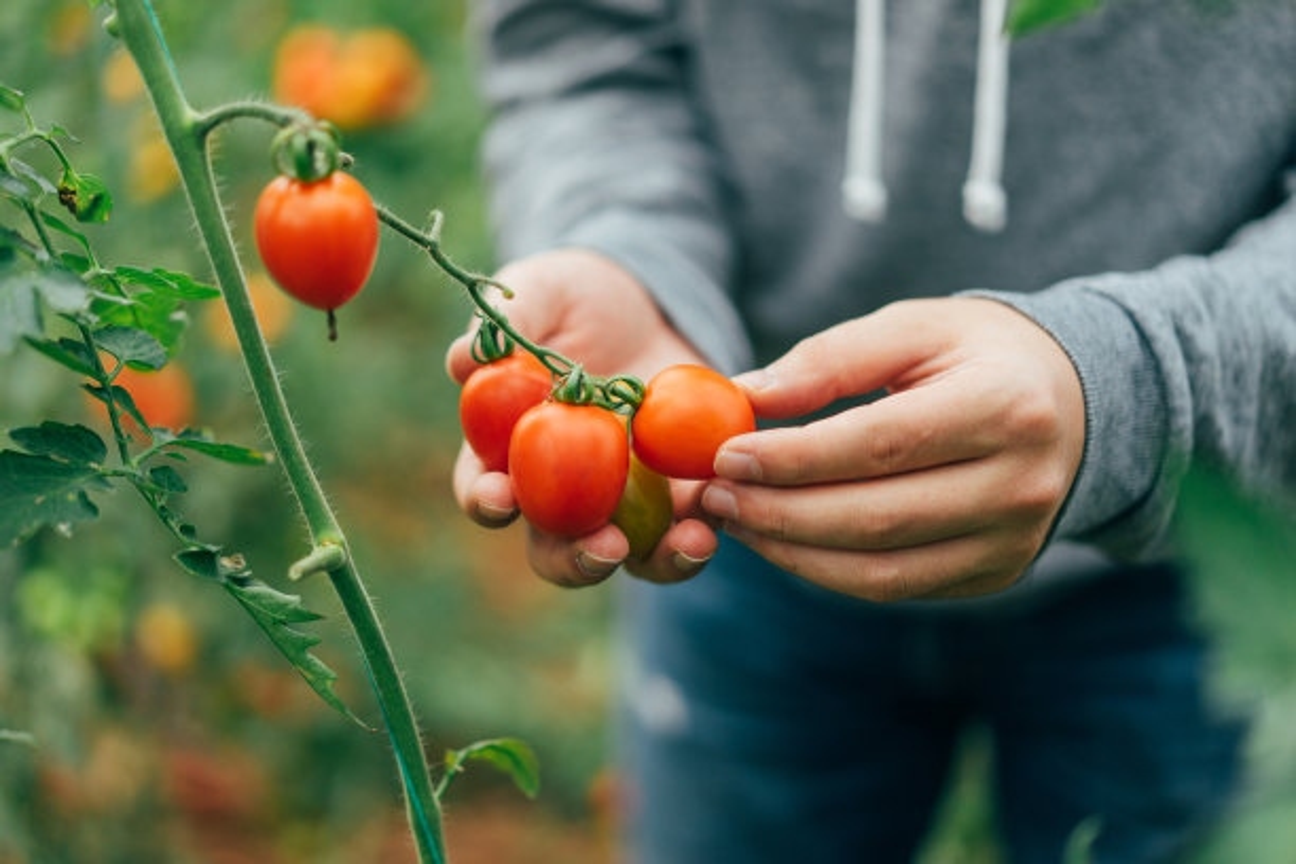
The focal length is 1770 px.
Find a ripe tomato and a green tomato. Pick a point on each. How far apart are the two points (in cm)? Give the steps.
Ripe tomato: pixel (318, 238), depth ~ 48.0 cm
Green tomato: pixel (644, 509), depth ~ 57.7 cm
Difference in the image plane ~ 11.7 cm
Depth difference = 57.7 - 48.0 = 9.7 cm
Total distance = sqrt(difference in the image plane**2 + depth difference**2) = sqrt(11.7**2 + 9.7**2) = 15.2 cm
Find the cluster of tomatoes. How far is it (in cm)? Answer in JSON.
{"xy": [522, 388], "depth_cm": 56.3}
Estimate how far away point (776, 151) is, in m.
0.82
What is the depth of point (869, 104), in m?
0.76
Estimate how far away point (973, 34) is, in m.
0.75
